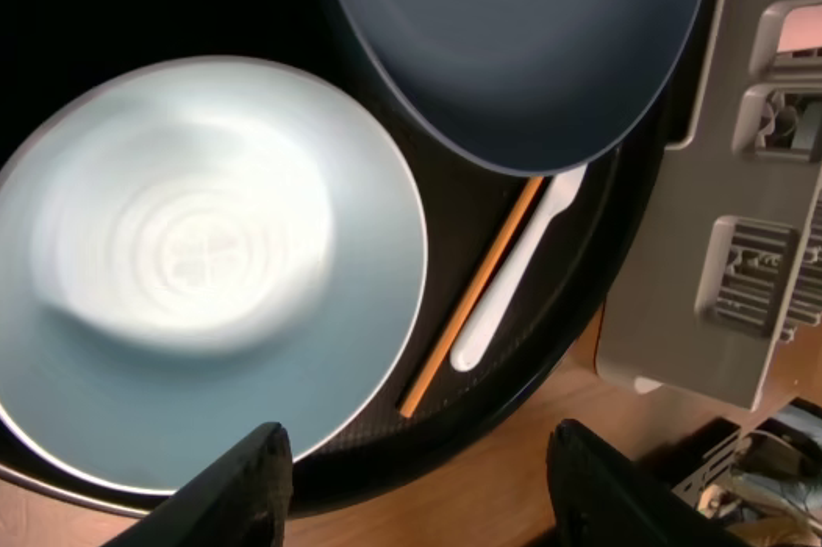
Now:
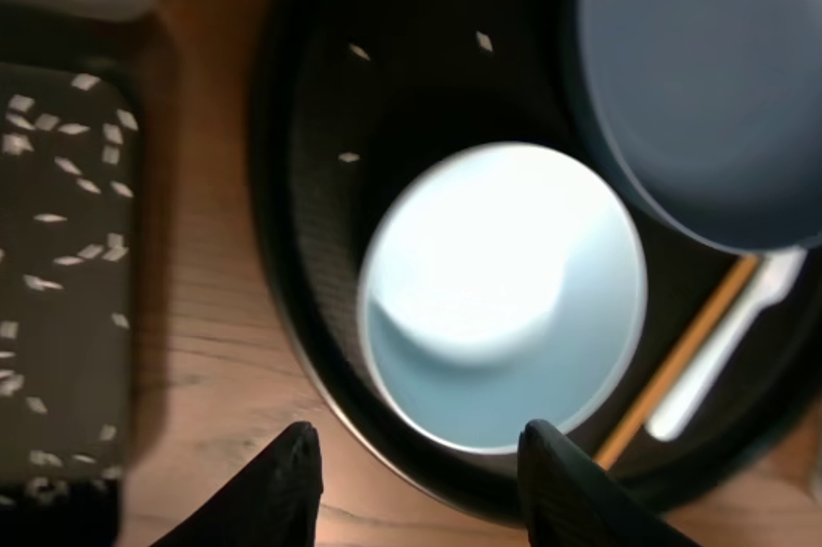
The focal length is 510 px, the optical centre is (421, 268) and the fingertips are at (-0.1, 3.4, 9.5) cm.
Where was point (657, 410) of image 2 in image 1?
[459, 341]
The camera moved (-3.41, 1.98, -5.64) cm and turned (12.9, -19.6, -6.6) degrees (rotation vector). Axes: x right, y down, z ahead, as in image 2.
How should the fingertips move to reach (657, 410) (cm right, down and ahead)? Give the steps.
Match in image 1: (459, 341)
Lens distortion: small
With the camera's turn undone = (459, 341) rotated by (-12.9, 19.6, 6.6) degrees = (638, 494)
Shift in y = 494 - 410 = 84 px
Pixels from centre = 494 - 268 = 226 px
Depth = (focal length * move down - pixels from centre * move ahead) / shift = (510 * 1.98 - 226 * (-5.64)) / 84 = (1009.8 - (-1274.64)) / 84 = 2284.44 / 84 = 27.2 cm
Right of the camera ~ 12.7 cm
Down from the camera ~ 7.6 cm
Offset = (right, down, depth) - fingertips = (12.7, 7.6, 27.2) - (-0.1, 3.4, 9.5) = (12.8, 4.2, 17.7) cm
Between the fingers? no
